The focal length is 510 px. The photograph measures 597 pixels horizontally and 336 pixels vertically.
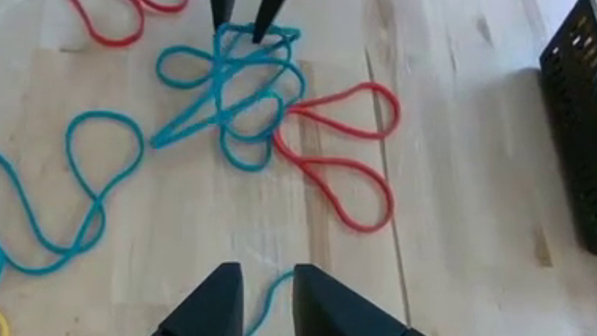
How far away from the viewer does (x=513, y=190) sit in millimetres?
293

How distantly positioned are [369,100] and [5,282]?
20.0 centimetres

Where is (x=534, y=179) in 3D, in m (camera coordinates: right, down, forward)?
(0.127, 0.007, 0.301)

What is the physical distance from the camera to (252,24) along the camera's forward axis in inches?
11.29

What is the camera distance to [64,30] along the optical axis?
0.248 m

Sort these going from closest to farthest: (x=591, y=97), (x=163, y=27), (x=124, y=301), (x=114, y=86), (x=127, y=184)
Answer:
(x=124, y=301)
(x=127, y=184)
(x=114, y=86)
(x=163, y=27)
(x=591, y=97)

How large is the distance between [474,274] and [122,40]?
8.20 inches

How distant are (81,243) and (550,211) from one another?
241 mm

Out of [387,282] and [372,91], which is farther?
[372,91]

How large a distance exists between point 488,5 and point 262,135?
0.193 metres

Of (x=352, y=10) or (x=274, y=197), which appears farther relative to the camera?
(x=352, y=10)

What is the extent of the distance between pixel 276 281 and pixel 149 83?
0.114 metres

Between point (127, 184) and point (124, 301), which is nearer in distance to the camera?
point (124, 301)

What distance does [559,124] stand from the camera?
12.53 inches

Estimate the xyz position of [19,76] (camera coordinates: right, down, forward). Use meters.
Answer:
(-0.130, -0.043, 0.229)

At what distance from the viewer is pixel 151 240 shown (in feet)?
0.706

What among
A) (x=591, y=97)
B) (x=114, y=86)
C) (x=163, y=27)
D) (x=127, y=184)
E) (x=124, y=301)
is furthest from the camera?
(x=591, y=97)

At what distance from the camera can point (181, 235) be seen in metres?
0.221

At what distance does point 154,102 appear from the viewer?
0.246 metres

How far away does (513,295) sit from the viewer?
0.262 m

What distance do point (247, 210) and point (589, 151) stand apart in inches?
7.17

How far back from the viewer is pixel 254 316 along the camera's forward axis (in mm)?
215

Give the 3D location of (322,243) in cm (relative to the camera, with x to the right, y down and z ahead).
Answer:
(1.0, 3.5, 24.1)
